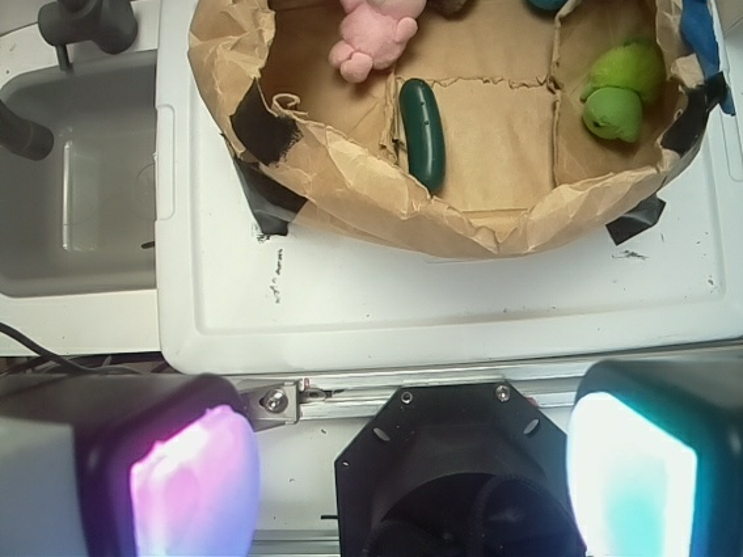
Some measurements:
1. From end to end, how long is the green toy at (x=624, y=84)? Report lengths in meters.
~0.067 m
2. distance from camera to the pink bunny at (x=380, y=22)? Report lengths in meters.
~0.265 m
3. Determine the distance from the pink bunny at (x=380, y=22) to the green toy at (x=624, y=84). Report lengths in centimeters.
~15.6 cm
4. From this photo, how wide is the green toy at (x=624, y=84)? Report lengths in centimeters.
~4.3 cm
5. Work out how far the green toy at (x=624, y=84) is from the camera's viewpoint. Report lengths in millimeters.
~261 mm
